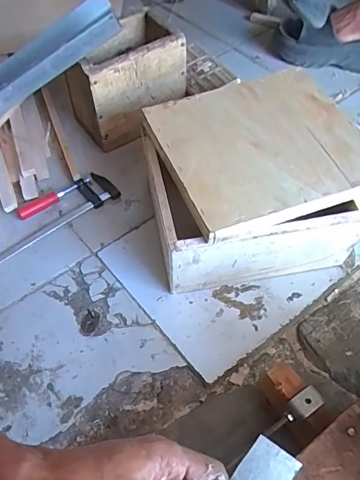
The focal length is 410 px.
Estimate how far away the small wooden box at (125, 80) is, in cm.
77.8
